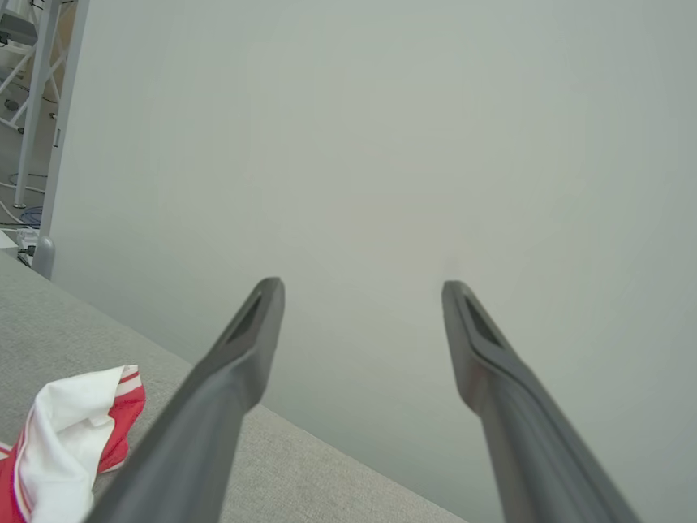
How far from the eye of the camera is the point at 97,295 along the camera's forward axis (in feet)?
2.491

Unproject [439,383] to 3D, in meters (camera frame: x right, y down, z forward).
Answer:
(0.131, 0.176, 0.576)

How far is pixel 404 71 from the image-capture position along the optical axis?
497 millimetres

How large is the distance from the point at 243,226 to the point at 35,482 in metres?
0.434

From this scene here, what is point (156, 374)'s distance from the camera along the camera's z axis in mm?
412

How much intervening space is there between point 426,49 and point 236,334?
0.495 m

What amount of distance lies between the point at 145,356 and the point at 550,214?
49.4 cm

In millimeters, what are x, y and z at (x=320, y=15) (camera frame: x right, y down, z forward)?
(-37, -323, 514)

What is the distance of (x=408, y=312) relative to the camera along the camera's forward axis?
0.567 metres

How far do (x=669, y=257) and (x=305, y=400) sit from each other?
537 mm

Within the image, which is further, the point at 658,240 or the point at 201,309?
the point at 201,309

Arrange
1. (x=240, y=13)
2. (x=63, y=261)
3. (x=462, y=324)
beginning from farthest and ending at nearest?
1. (x=63, y=261)
2. (x=240, y=13)
3. (x=462, y=324)

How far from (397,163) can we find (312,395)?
0.388 meters

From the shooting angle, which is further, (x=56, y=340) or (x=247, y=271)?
(x=247, y=271)

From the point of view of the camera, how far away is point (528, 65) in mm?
451

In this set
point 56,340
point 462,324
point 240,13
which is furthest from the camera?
point 240,13

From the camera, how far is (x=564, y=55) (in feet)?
1.433

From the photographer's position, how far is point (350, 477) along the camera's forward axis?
0.399m

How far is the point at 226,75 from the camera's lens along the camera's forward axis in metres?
0.576

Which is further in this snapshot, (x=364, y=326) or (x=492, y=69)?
(x=364, y=326)

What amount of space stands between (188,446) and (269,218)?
0.555 meters

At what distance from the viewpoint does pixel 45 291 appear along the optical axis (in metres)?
0.467

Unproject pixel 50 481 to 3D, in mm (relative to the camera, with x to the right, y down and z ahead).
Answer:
(-177, 132, 234)
